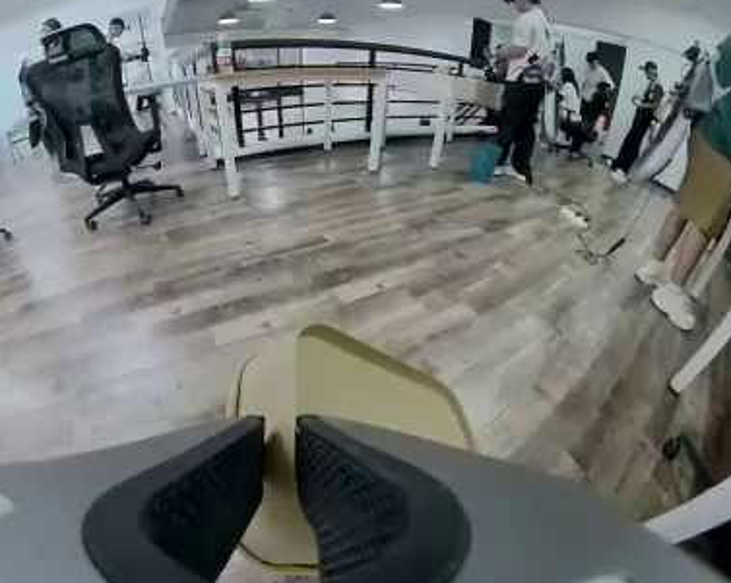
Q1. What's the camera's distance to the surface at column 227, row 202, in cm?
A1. Approximately 160.6 centimeters

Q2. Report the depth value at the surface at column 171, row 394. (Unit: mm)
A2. Approximately 694 millimeters

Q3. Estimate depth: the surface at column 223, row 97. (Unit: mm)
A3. Approximately 1263 millimeters

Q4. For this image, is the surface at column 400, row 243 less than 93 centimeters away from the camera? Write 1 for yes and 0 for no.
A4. 0

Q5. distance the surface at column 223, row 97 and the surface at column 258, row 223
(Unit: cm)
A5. Approximately 74.1 centimeters

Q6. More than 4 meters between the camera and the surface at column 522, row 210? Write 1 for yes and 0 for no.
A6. 0

